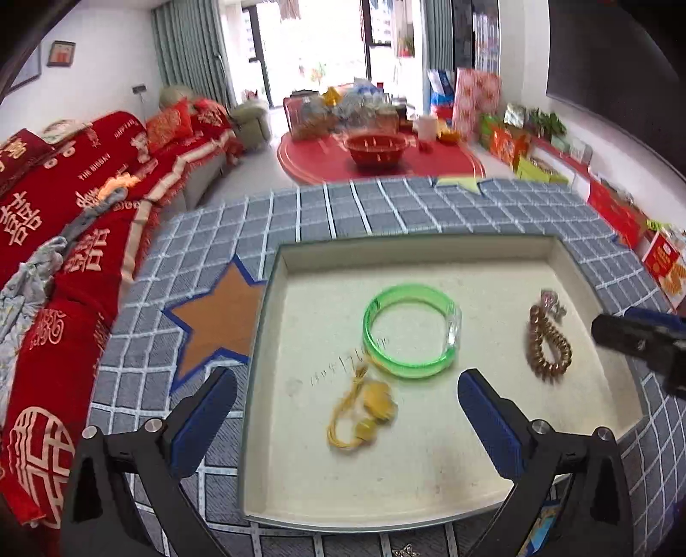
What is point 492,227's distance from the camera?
0.911ft

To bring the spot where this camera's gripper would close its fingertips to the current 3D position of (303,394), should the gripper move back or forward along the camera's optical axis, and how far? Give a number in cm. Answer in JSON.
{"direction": "forward", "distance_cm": 3.9}

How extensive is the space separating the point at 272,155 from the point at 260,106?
1.571ft

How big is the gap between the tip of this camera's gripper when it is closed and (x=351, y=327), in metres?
0.072

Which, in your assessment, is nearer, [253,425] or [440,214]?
[253,425]

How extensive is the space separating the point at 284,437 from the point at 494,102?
8.971 ft

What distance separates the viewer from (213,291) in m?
0.243

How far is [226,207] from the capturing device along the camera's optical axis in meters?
0.356

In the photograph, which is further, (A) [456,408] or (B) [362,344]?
(B) [362,344]

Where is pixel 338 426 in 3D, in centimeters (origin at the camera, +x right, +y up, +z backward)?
(-0.5, -8.4, -15.3)

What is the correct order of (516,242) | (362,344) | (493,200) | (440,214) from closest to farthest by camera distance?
(362,344) < (516,242) < (440,214) < (493,200)

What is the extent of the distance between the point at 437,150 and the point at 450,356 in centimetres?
82.7

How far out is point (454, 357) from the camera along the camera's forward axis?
0.175 m

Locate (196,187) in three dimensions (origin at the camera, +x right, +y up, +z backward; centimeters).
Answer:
(-86.0, 60.6, -126.0)

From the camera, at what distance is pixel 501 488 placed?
0.110 m

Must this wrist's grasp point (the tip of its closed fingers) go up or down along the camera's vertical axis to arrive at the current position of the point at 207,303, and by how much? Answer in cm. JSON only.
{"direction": "up", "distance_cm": 2.4}

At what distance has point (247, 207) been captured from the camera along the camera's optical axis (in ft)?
1.145

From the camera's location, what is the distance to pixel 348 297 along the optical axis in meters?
0.221

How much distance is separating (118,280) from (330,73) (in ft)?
14.196

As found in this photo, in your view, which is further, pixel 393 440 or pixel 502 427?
pixel 393 440

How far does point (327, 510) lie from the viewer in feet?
0.383

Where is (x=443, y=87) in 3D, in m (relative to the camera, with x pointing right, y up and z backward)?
(1.040, 2.193, -2.039)

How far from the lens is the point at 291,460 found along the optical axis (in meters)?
0.139

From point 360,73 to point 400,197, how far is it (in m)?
4.487

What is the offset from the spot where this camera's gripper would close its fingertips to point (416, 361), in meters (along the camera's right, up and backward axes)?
(0.049, -0.013, -0.047)

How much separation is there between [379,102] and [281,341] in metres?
1.195

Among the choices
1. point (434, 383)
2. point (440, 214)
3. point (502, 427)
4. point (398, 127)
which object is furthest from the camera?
point (398, 127)
